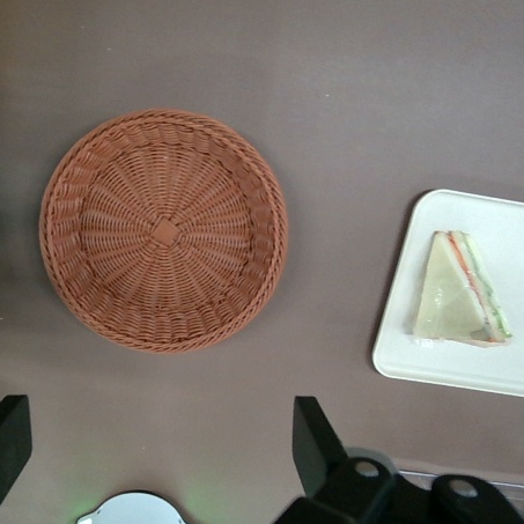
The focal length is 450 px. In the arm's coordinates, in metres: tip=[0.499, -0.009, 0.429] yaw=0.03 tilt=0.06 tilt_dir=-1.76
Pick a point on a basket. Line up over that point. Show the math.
Basket: at (163, 227)
Going straight down, the gripper lands at: (191, 228)
Offset right in the picture ≈ -0.035 m
Offset up in the picture ≈ 0.001 m
Picture right, in the arm's axes = (cos(yaw), sin(yaw)) = (cos(0.03), sin(0.03)) = (1.000, 0.030)
Picture up, in the arm's axes = (-sin(yaw), cos(yaw)) = (-0.030, 1.000)
Move = offset right * picture right + offset up * picture up = -0.035 * (1.000, 0.030) + 0.001 * (-0.030, 1.000) = (-0.035, 0.000) m
New position = tip + move = (0.499, -0.009) + (-0.035, 0.000) = (0.464, -0.009) m
Length of the move = sqrt((-0.035)^2 + 0.000^2) = 0.035 m
Lined up already (within 0.02 m)? 0.035 >= 0.02, so no
